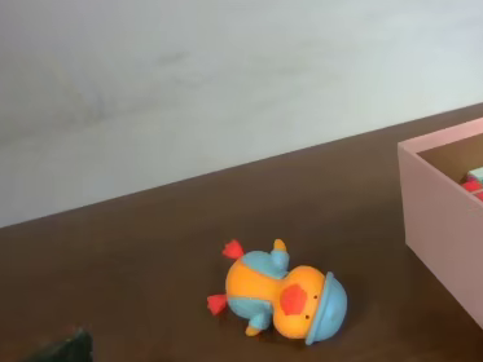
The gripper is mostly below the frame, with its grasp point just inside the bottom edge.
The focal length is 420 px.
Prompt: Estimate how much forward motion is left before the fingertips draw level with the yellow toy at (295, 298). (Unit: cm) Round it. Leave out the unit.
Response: 16

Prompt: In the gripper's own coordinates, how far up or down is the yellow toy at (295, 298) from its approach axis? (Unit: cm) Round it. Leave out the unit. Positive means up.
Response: -12

